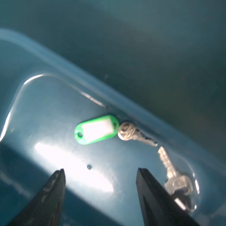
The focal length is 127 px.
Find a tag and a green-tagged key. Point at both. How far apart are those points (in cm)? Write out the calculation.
Tag: pixel (96, 129), depth ~ 13.0 cm
Green-tagged key: pixel (110, 129), depth ~ 12.8 cm
Difference in the image plane ~ 1.4 cm
Depth difference = 13.0 - 12.8 = 0.2 cm
Distance = sqrt(difference in the image plane**2 + depth difference**2) = sqrt(1.4**2 + 0.2**2) = 1.4 cm
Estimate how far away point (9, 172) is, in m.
0.141
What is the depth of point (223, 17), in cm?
11.7
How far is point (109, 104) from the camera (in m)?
0.133
